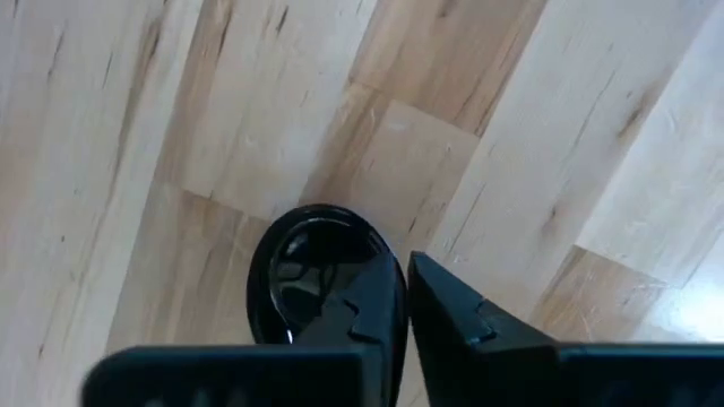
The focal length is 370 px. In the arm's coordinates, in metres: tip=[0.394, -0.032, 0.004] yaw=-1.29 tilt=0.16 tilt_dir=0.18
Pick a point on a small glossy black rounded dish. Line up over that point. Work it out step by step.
Small glossy black rounded dish: pixel (311, 266)
Spot straight below the gripper: (400, 253)
Offset right in the image ≈ -0.027 m
Offset up in the image ≈ -0.001 m
Image right, in the arm's axes = (cos(yaw), sin(yaw)) = (cos(-1.29), sin(-1.29)) = (0.277, -0.961)
Image up, in the arm's axes = (-sin(yaw), cos(yaw)) = (0.961, 0.277)
Move = offset right * image right + offset up * image up = -0.027 * (0.277, -0.961) + (-0.001) * (0.961, 0.277) = (-0.008, 0.026) m
Target = tip + move = (0.394, -0.032) + (-0.008, 0.026) = (0.386, -0.006) m
Distance to move = sqrt((-0.008)^2 + 0.026^2) = 0.027 m
Already lined up (within 0.02 m)? 0.027 >= 0.02, so no
